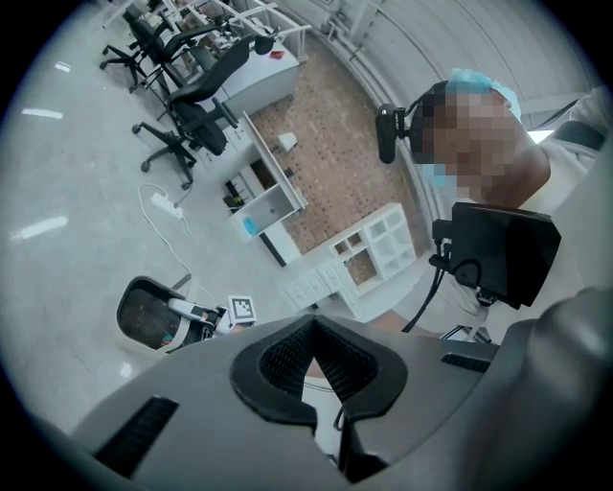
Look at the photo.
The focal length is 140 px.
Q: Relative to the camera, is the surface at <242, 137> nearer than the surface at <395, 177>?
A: yes
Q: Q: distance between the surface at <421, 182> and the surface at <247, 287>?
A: 2.61 m
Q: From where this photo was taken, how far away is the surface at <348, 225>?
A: 2.05 m
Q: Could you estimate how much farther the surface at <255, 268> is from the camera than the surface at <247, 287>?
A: 0.29 m
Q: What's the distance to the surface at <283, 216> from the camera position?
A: 1.77 m
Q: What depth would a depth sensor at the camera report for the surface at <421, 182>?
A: 1.75 m
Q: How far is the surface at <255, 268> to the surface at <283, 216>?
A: 0.74 m
